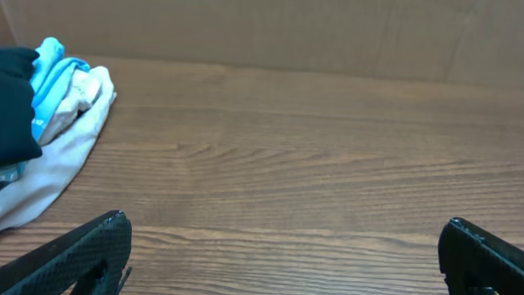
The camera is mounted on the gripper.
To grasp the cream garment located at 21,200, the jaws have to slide left.
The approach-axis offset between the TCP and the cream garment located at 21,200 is 13.7 centimeters.
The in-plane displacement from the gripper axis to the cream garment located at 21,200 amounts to 22.0 centimeters to the left and 10.9 centimeters down.
